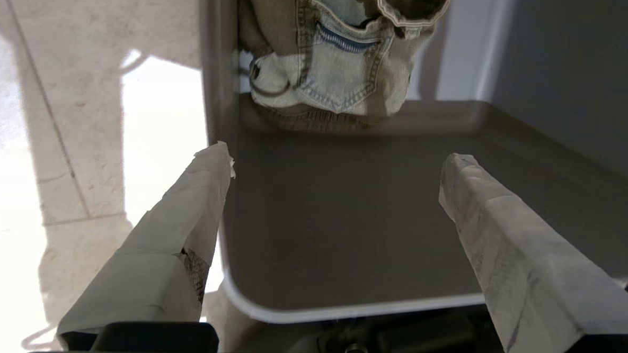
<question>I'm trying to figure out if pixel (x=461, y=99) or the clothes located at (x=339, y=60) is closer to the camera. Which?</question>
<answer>The clothes located at (x=339, y=60), I think.</answer>
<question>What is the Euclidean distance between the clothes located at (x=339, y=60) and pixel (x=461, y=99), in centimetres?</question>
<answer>Around 20 centimetres, point to point.</answer>
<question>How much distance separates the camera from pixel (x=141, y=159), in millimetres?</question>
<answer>Approximately 435 millimetres.</answer>
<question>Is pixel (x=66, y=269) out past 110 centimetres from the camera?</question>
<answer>No</answer>
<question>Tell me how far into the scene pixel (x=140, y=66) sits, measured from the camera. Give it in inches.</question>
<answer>Roughly 16 inches from the viewpoint.</answer>
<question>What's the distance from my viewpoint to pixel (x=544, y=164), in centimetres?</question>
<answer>Estimated at 35 centimetres.</answer>
